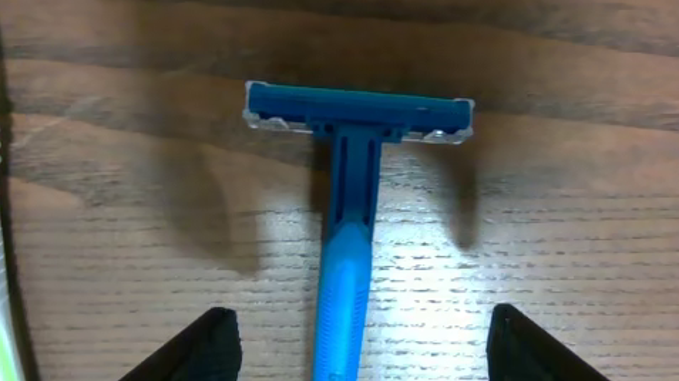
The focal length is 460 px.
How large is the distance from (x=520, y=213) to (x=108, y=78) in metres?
0.09

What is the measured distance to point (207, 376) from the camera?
81 mm

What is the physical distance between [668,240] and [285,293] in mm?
92

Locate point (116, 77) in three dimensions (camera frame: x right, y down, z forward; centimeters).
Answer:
(-4.5, -2.3, 9.2)

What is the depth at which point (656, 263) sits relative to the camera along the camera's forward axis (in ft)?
0.36

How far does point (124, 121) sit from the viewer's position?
0.316 feet

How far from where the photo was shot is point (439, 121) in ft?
0.27

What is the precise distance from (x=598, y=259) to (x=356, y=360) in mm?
62

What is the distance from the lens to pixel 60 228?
0.11 m

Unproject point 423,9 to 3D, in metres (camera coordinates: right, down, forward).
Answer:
(0.016, -0.034, 0.085)

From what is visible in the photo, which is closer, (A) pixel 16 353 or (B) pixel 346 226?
(B) pixel 346 226

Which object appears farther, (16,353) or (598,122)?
(16,353)

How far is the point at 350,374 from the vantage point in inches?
4.12

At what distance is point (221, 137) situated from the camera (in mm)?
97

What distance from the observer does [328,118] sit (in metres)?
0.08

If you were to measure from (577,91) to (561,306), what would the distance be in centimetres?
5.5
